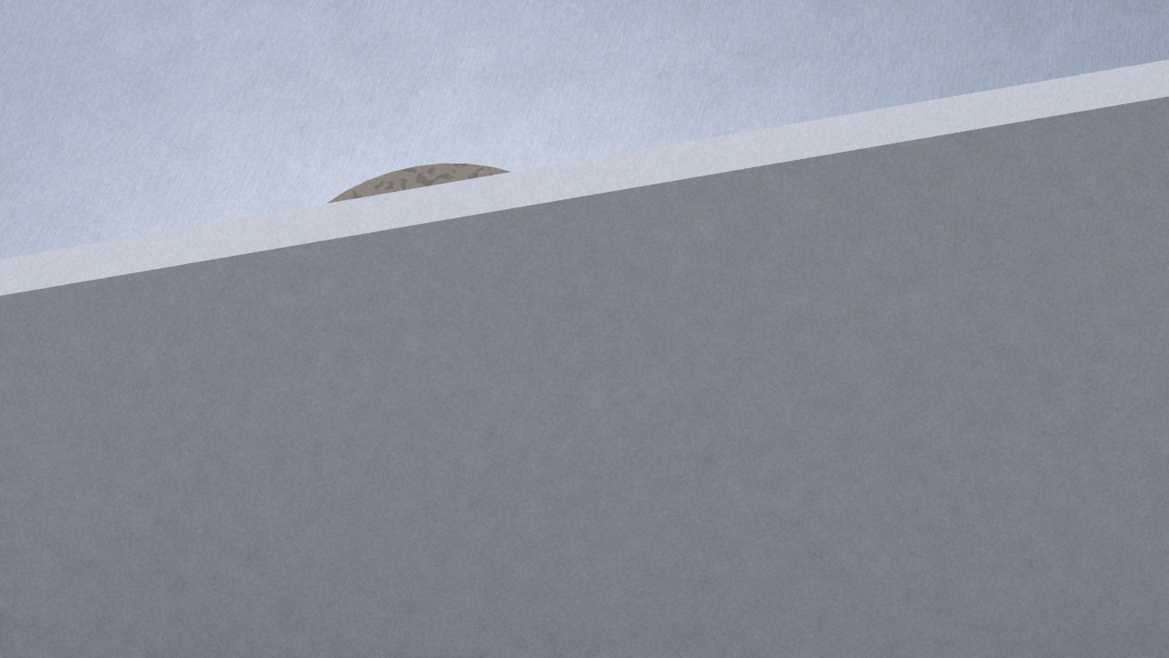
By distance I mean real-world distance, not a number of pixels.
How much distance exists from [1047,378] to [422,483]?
0.12 meters

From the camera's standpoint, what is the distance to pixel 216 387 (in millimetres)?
448

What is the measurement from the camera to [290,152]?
6.823ft

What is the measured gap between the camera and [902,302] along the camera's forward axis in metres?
0.45

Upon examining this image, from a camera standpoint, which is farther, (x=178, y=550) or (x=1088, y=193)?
(x=178, y=550)

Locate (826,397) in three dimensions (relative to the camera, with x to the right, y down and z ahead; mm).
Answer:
(44, 12, 465)

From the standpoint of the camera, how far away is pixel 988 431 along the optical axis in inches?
18.73

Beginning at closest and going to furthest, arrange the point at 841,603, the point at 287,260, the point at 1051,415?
the point at 287,260 → the point at 1051,415 → the point at 841,603

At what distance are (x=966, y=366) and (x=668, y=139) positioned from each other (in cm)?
157.2

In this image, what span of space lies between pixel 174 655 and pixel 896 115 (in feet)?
0.58

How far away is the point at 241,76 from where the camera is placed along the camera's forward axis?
215.7 centimetres

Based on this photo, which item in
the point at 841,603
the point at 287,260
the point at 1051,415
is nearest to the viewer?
the point at 287,260

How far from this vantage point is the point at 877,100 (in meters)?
2.02

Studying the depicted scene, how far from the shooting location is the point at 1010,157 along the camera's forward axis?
0.43m

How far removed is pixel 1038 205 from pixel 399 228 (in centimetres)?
10.8

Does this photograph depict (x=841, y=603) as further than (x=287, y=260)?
Yes

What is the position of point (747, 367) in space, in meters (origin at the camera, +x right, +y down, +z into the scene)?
(0.029, 0.007, 0.457)

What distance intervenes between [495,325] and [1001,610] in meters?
0.13

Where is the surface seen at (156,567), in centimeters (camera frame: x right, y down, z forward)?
(-7.9, 4.4, 47.9)

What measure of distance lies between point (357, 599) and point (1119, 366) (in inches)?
5.86

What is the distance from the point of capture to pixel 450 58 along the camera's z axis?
7.003ft

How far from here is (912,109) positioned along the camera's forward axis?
16.88 inches
